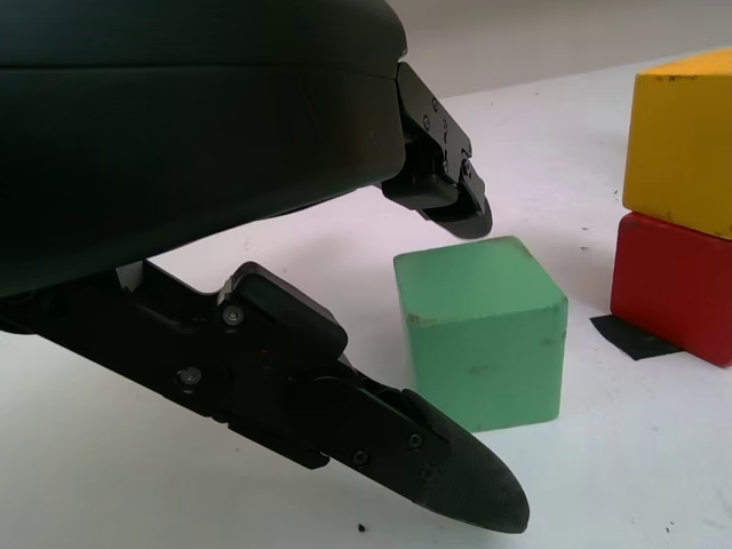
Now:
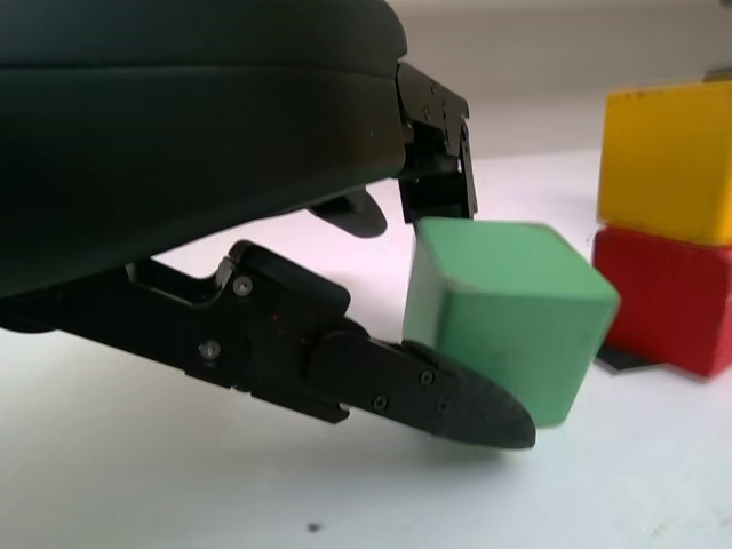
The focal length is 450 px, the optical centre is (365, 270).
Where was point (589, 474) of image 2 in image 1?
[603, 484]
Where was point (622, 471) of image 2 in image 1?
[635, 481]
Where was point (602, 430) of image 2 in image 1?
[619, 437]
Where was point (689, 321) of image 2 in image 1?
[715, 325]
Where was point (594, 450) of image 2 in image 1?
[609, 458]
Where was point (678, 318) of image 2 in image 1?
[705, 321]
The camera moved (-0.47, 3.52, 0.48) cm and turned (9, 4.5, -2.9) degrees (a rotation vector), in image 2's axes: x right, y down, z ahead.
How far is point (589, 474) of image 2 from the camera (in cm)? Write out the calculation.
Same point in image 1: (603, 484)
Lens distortion: small
With the camera's turn undone = (603, 484) rotated by (-9, -4.5, 2.9) degrees = (566, 580)
Parallax in y = 580 − 474 = 106 px
Pixels from centre = 580 − 270 = 310 px
Depth = (focal length × move down − pixels from centre × move ahead) / parallax = (450 × 3.52 − 310 × 0.48) / 106 = (1584 − 148.8) / 106 = 1435.2 / 106 = 13.5 cm
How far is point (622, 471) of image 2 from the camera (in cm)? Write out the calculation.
Same point in image 1: (635, 481)
Lens distortion: small
With the camera's turn undone = (635, 481) rotated by (-9, -4.5, 2.9) degrees = (598, 577)
Parallax in y = 577 − 471 = 106 px
Pixels from centre = 577 − 270 = 307 px
Depth = (focal length × move down − pixels from centre × move ahead) / parallax = (450 × 3.52 − 307 × 0.48) / 106 = (1584 − 147.36) / 106 = 1436.64 / 106 = 13.6 cm
